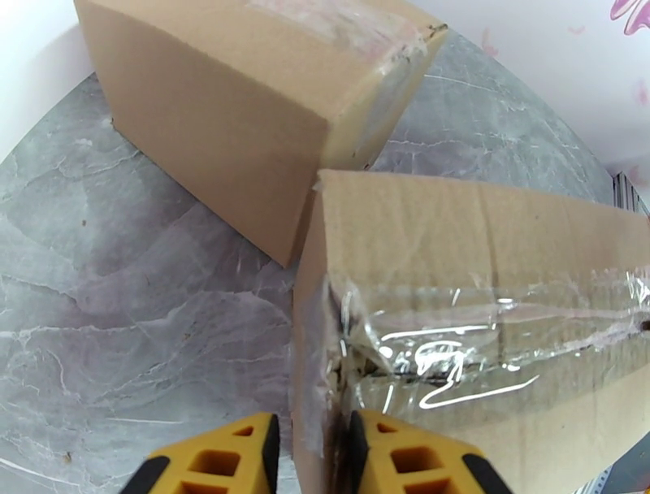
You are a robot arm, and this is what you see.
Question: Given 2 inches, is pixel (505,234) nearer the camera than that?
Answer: No.

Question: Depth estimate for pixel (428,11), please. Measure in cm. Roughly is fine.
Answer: 50 centimeters.

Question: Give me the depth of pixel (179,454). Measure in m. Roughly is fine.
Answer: 0.06 meters.

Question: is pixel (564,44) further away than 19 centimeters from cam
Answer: Yes.

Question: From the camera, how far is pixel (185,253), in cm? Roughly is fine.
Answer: 25 centimeters.

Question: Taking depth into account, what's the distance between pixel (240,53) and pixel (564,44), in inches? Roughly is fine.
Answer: 24 inches.

